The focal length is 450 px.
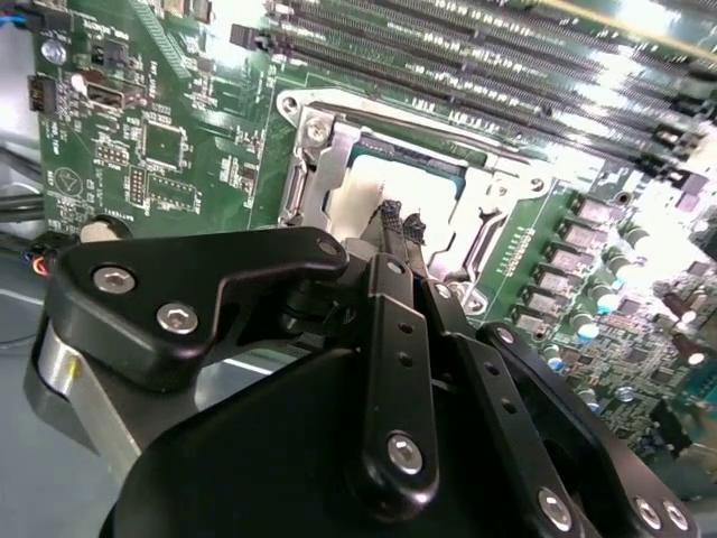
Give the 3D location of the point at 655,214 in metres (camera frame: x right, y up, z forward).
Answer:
(0.110, 0.019, 0.162)

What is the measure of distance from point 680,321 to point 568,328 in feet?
0.143

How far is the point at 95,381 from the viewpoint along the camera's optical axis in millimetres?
67

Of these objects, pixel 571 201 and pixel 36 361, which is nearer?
pixel 36 361

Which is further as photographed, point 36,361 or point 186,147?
point 186,147

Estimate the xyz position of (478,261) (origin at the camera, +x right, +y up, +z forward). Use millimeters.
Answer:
(48, 2, 175)

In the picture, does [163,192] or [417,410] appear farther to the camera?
[163,192]

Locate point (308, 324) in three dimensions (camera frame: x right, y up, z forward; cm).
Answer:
(-1.2, -1.4, 10.9)

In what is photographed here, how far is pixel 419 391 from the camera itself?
2.98 inches

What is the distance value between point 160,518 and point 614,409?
21.7 cm

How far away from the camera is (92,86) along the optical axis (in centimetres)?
15.1

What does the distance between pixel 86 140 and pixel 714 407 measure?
284 mm

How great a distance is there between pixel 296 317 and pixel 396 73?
0.090 meters

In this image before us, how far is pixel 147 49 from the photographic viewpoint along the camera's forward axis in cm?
15.6

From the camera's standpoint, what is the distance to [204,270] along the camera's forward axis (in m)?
0.084

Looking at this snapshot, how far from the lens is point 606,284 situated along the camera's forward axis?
0.580ft

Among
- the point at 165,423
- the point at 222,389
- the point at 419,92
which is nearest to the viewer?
the point at 165,423

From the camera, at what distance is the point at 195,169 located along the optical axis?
0.574 ft

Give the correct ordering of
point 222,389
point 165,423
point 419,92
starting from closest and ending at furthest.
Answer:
1. point 165,423
2. point 419,92
3. point 222,389

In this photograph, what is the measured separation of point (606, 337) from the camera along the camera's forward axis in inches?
7.46

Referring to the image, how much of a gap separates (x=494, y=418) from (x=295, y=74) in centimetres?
12.9

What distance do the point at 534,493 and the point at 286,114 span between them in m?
0.139

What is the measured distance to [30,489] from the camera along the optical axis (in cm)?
16.3
